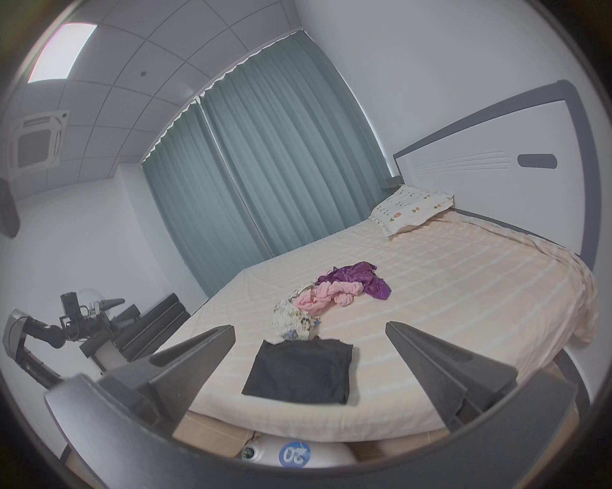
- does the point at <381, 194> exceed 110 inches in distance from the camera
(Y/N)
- N
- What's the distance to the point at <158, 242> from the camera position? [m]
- 2.118 meters
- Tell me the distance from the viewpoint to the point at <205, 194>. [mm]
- 1995 millimeters
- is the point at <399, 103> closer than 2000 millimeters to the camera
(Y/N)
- Y
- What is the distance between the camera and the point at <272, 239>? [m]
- 2.055 meters
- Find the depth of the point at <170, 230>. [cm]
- 228.6 centimeters
